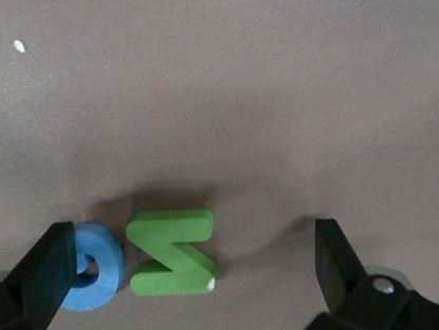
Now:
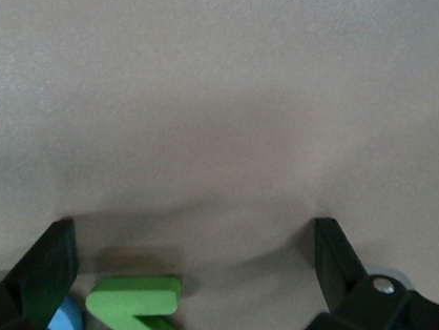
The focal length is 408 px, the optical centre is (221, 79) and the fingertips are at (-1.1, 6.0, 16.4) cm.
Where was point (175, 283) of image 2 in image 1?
[209, 213]
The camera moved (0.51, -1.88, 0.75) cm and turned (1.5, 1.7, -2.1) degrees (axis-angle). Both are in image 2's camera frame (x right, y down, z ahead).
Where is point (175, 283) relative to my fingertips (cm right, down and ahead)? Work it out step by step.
Same point in image 1: (209, 213)
Lens distortion: small
Without the rotation = (209, 213) rotated by (-1.5, -1.7, 2.1) degrees = (192, 224)
Disparity in y = 224 - 283 = -59 px
Pixels from centre = 224 - 79 = 145 px
Depth = (focal length * move down - pixels from centre * move ahead) / disparity = (408 * (-1.88) - 145 * 0.75) / (-59) = (-767.04 - 108.75) / (-59) = -875.79 / (-59) = 14.8 cm
Right of the camera = (x - centre x) * depth / focal length = (175 - 221) * 14.8 / 408 = -1.7 cm
Down from the camera = (y - centre y) * depth / focal length = (283 - 79) * 14.8 / 408 = 7.4 cm
From the fingertips = (right, down, depth) - fingertips = (-1.7, 7.4, 14.8) - (-1.1, 6.0, 16.4) = (-0.6, 1.4, -1.6) cm
Between the fingers? maybe
